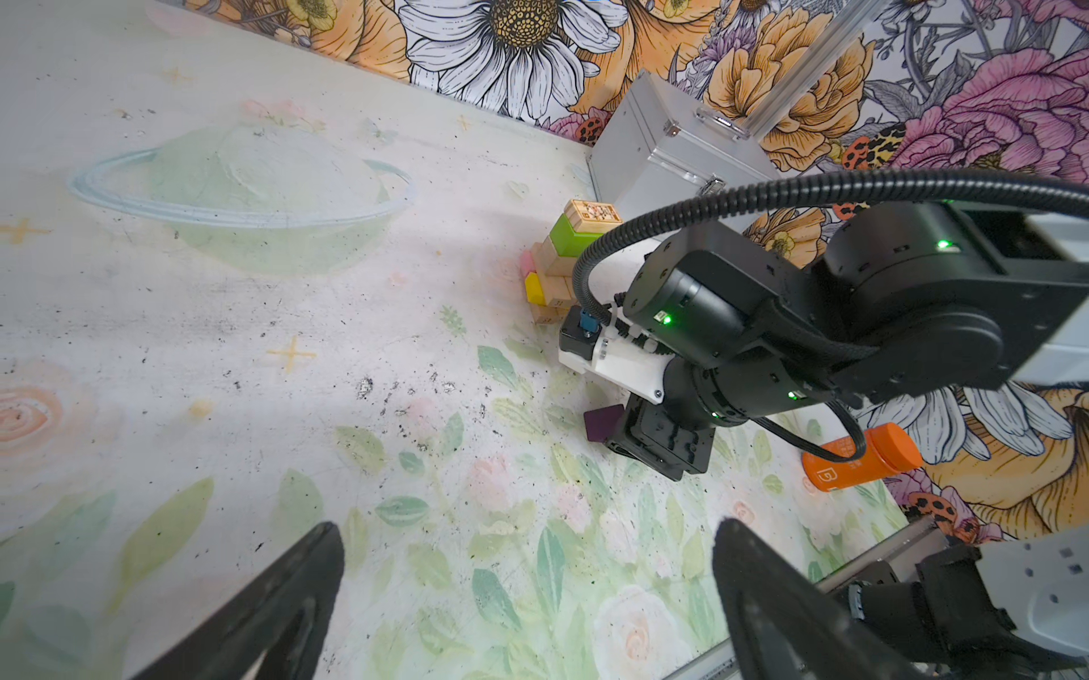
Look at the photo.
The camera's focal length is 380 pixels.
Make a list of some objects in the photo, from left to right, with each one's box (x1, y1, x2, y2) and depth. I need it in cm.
wooden block: [525, 273, 547, 306]; 42.2 cm
wooden block: [531, 237, 578, 277]; 41.2 cm
green block: [550, 214, 602, 257]; 38.5 cm
wooden block: [565, 200, 623, 234]; 37.1 cm
silver metal case: [589, 71, 781, 219]; 52.4 cm
orange bottle: [803, 423, 923, 492]; 43.9 cm

